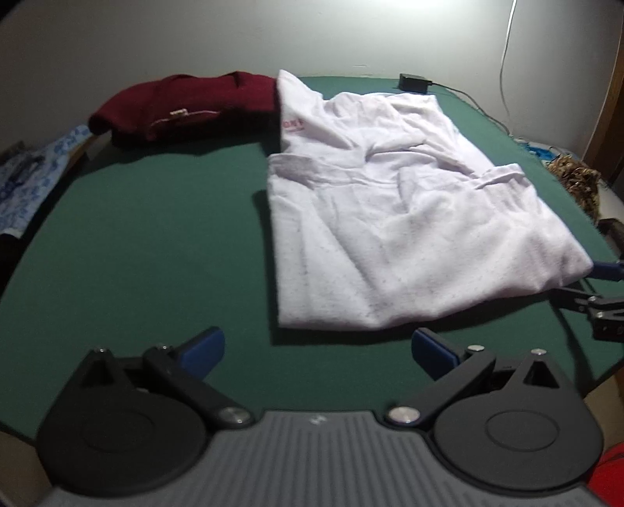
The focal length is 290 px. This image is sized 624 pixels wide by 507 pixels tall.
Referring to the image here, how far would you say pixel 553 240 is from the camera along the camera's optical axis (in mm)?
214

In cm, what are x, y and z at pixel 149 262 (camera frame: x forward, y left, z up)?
(21.0, 14.4, -0.5)

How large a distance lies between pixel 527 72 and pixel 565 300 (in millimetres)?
958

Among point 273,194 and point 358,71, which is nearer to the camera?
point 273,194

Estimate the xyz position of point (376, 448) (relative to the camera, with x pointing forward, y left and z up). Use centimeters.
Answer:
(4.8, -1.0, -3.8)

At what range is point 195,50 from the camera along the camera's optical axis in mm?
531

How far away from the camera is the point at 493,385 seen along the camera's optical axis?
0.077m

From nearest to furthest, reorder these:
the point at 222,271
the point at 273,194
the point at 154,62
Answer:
the point at 222,271
the point at 273,194
the point at 154,62

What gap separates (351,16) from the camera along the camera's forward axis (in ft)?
1.779

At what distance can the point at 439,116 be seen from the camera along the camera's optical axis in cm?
40.8

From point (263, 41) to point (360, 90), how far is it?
0.913 ft

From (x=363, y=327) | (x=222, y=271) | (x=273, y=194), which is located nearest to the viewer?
(x=363, y=327)

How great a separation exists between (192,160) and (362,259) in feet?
0.832

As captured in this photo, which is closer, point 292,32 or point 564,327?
point 564,327

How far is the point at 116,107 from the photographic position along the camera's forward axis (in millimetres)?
280

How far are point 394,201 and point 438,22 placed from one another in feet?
2.332

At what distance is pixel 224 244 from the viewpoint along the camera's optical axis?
22.8 centimetres

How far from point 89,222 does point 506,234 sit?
43.0cm

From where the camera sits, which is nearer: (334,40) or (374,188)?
(374,188)

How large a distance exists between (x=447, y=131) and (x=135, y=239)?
1.432 feet

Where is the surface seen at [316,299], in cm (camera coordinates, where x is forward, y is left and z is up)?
(17.9, 0.5, -2.7)

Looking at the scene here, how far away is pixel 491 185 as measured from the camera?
292 millimetres

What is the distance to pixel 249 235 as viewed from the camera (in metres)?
0.237
